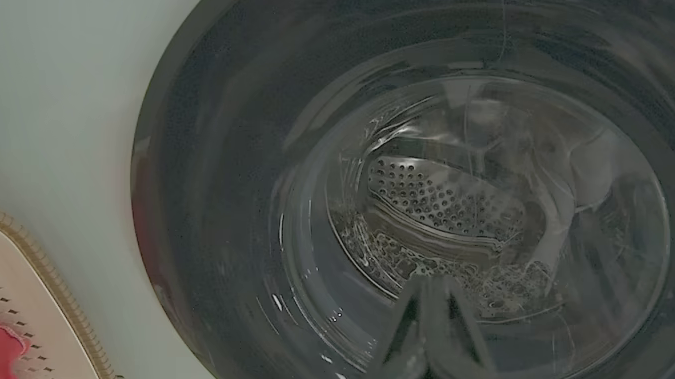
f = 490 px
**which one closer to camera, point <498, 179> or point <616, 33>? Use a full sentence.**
Of point <498, 179> and point <616, 33>, the lower depth value goes to point <616, 33>.

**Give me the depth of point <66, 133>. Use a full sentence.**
Relative to the camera, point <66, 133> sits at a depth of 398 millimetres.

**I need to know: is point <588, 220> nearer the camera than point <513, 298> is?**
Yes.

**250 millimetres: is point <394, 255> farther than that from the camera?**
Yes.

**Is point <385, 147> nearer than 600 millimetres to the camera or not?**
Yes.

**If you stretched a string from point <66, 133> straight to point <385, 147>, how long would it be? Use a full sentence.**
The real-world distance between point <66, 133> and point <385, 147> is approximately 231 millimetres.

